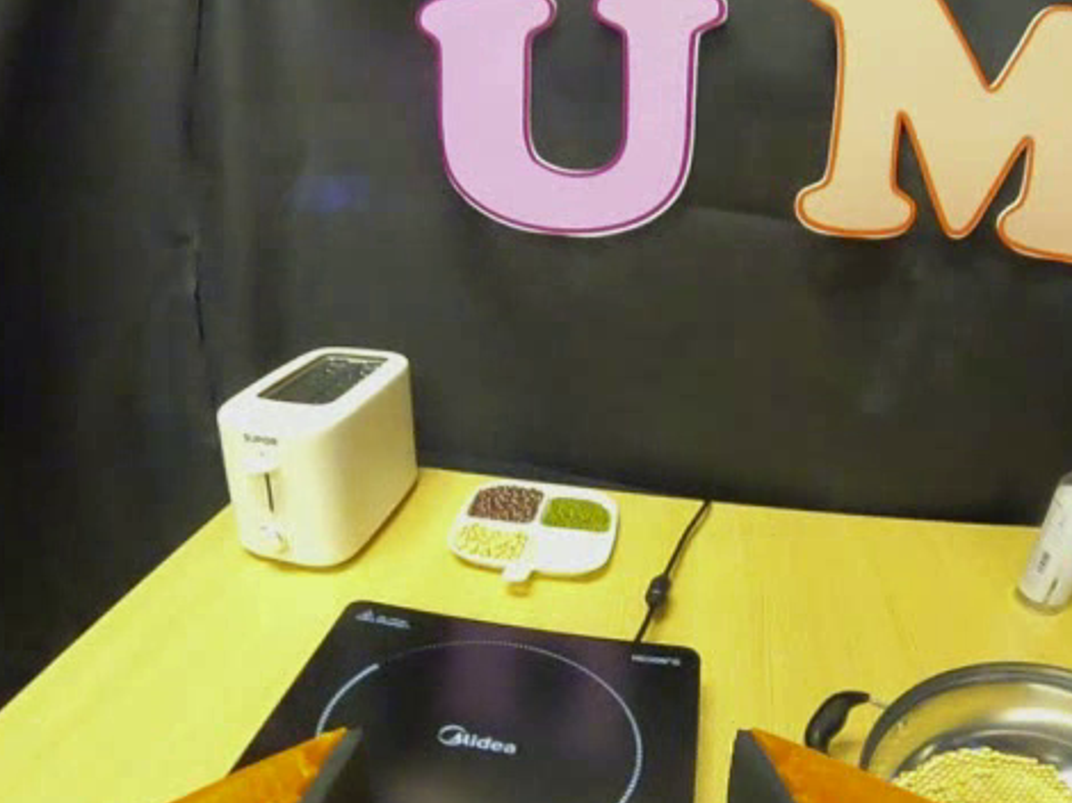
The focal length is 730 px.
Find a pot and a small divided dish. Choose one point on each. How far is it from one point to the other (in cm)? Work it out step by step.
Pot: at (1043, 712), depth ≈ 38.6 cm
Small divided dish: at (537, 530), depth ≈ 70.0 cm
Difference in the image plane ≈ 37.3 cm
Depth difference = 70.0 - 38.6 = 31.4 cm
Total distance = √(difference in the image plane² + depth difference²) = √(37.3² + 31.4²) = 48.8 cm
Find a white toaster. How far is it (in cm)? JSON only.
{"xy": [313, 427], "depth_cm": 60.3}
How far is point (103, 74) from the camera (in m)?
0.63
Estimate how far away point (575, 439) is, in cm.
80.0
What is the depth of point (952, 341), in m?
0.64
